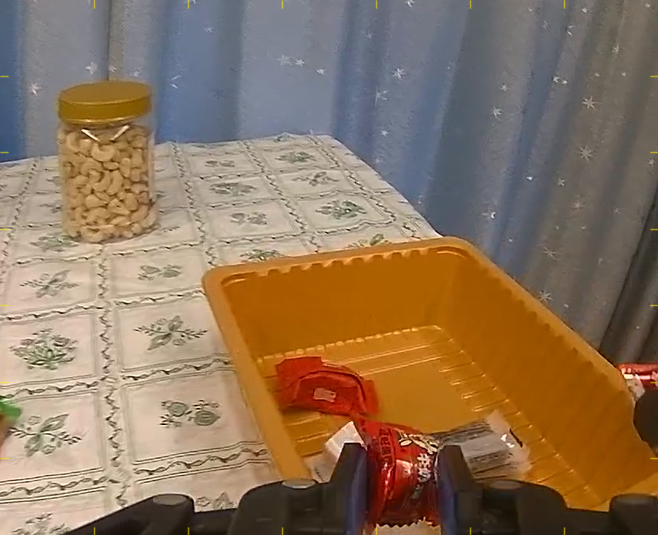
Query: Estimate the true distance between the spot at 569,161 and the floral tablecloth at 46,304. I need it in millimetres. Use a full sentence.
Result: The Euclidean distance from the spot at 569,161 to the floral tablecloth at 46,304 measures 1097 millimetres.
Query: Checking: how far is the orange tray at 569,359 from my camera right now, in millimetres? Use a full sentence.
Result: Measured from the camera, the orange tray at 569,359 is 353 millimetres away.
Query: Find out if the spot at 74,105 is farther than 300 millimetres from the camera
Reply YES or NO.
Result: YES
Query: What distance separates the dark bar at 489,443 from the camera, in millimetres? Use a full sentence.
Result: From the lens, the dark bar at 489,443 is about 331 millimetres away.
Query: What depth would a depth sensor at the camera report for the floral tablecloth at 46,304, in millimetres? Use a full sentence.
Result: Relative to the camera, the floral tablecloth at 46,304 sits at a depth of 454 millimetres.
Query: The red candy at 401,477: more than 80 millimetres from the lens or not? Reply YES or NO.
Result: YES
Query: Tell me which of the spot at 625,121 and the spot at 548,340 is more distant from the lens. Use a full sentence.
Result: From the camera's viewpoint, the farther of the spot at 625,121 and the spot at 548,340 is the spot at 625,121.
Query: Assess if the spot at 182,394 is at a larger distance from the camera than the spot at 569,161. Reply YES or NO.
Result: NO
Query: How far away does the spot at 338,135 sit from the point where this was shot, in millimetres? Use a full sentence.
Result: Looking through the camera, the spot at 338,135 is about 922 millimetres away.
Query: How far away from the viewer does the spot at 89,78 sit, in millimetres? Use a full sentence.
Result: The distance between the lens and the spot at 89,78 is 736 millimetres.
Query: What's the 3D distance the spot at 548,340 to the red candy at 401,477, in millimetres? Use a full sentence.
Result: The distance of the spot at 548,340 from the red candy at 401,477 is about 267 millimetres.
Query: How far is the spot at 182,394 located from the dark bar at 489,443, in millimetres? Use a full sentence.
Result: The spot at 182,394 and the dark bar at 489,443 are 201 millimetres apart.
